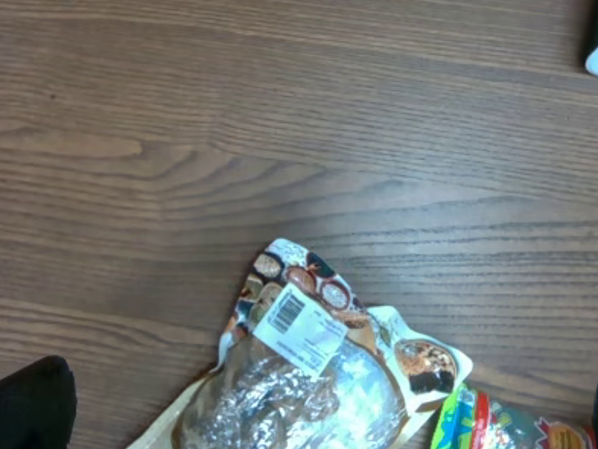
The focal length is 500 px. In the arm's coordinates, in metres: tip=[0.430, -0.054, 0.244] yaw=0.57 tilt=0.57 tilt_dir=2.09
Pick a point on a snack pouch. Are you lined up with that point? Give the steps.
Snack pouch: pixel (327, 384)
Spot straight below the gripper: (316, 302)
Error right in the image ≈ 0.008 m
Error up in the image ≈ -0.048 m
Image right, in the arm's axes = (cos(yaw), sin(yaw)) = (cos(0.57), sin(0.57)) = (0.842, 0.540)
Image up, in the arm's axes = (-sin(yaw), cos(yaw)) = (-0.540, 0.842)
Move = error right * image right + error up * image up = 0.008 * (0.842, 0.540) + (-0.048) * (-0.540, 0.842) = (0.033, -0.036) m
Goal = tip + move = (0.430, -0.054) + (0.033, -0.036) = (0.463, -0.090) m
Length of the move = sqrt(0.033^2 + (-0.036)^2) = 0.049 m
Lined up (within 0.02 m)? 0.049 >= 0.02, so no
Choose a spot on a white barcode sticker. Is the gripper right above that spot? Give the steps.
White barcode sticker: pixel (297, 331)
Spot straight below the gripper: (316, 302)
Error right in the image ≈ -0.012 m
Error up in the image ≈ -0.016 m
Image right, in the arm's axes = (cos(yaw), sin(yaw)) = (cos(0.57), sin(0.57)) = (0.842, 0.540)
Image up, in the arm's axes = (-sin(yaw), cos(yaw)) = (-0.540, 0.842)
Move = error right * image right + error up * image up = -0.012 * (0.842, 0.540) + (-0.016) * (-0.540, 0.842) = (-0.001, -0.020) m
Goal = tip + move = (0.430, -0.054) + (-0.001, -0.020) = (0.429, -0.074) m
Length of the move = sqrt((-0.001)^2 + (-0.020)^2) = 0.02002 m
Lined up (within 0.02 m)? 0.02002 >= 0.02, so no
